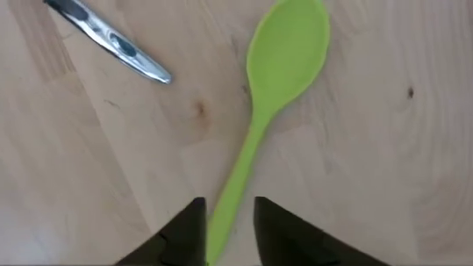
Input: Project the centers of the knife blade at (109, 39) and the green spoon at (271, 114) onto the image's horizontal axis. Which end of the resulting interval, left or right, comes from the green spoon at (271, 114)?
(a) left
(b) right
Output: b
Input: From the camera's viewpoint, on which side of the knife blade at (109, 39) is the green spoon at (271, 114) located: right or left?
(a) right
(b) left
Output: a
